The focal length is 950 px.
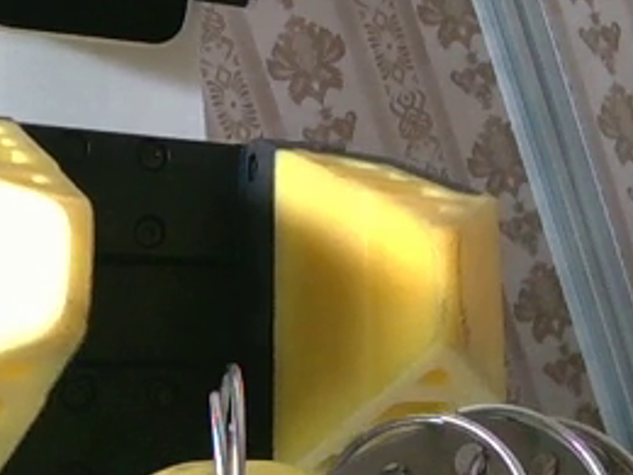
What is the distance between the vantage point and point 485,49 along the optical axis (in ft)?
2.690

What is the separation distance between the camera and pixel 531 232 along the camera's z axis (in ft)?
2.812

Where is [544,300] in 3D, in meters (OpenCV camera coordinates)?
(0.197, 0.053, 0.868)

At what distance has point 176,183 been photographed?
18.0 cm

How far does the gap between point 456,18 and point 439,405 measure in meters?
0.719

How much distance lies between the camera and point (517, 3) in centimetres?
79.7

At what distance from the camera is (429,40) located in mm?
802

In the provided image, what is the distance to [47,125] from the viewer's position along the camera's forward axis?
17.1cm

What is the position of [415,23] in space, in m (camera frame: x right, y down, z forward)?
(0.081, -0.180, 0.796)

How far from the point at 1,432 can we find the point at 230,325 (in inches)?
2.96

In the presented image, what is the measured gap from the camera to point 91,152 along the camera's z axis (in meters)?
0.173

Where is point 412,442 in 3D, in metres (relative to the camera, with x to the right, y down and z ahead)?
(0.013, 0.028, 0.139)

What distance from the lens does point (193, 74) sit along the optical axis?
0.623 feet

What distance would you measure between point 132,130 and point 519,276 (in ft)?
2.315

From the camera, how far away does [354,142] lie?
791mm

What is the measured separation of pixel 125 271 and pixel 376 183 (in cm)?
5.5

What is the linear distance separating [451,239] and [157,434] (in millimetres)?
82

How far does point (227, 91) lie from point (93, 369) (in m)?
0.595
